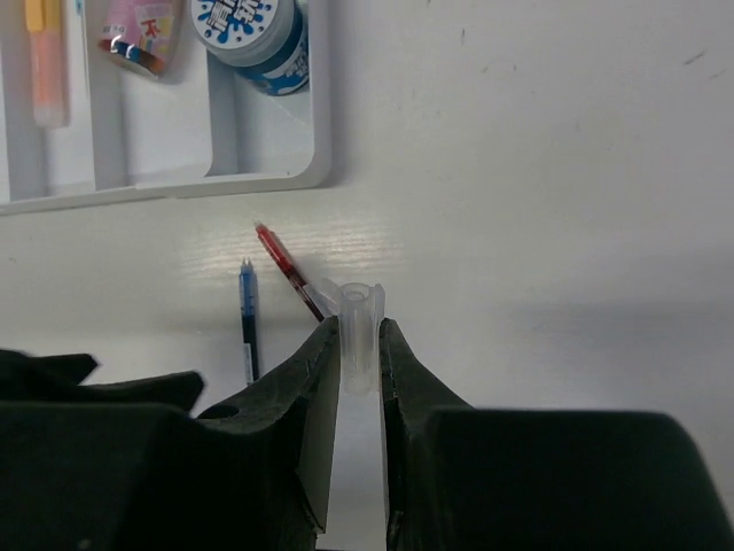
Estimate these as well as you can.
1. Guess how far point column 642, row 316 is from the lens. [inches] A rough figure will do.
Around 12 in.
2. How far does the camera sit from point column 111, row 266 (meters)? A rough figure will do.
About 0.37 m.
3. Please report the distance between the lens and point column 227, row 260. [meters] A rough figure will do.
The depth is 0.35 m.
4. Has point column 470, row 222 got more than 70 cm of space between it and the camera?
Nope
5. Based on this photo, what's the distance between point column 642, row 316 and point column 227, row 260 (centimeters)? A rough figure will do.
The distance is about 30 cm.
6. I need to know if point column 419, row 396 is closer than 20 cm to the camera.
Yep
